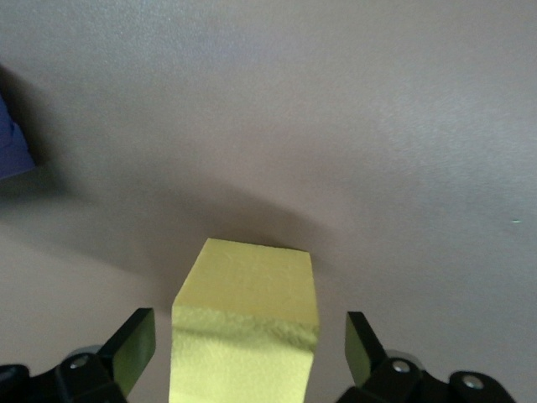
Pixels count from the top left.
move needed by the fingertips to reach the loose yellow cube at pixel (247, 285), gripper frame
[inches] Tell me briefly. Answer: Travel 0.0 inches left, 1.0 inches up and 0.5 inches back.
